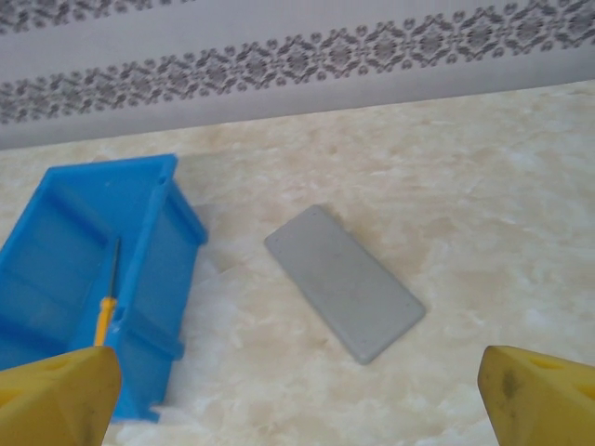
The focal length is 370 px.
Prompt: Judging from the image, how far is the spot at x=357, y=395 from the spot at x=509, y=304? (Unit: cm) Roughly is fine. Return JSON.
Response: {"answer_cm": 17}

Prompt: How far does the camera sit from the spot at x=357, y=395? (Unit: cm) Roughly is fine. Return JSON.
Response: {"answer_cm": 32}

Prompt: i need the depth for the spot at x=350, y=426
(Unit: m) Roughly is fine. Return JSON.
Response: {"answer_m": 0.31}

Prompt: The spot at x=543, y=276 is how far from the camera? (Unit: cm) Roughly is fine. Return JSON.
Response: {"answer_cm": 35}

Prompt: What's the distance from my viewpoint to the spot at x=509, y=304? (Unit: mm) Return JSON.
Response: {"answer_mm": 341}

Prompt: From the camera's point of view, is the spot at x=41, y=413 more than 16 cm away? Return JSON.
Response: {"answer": false}

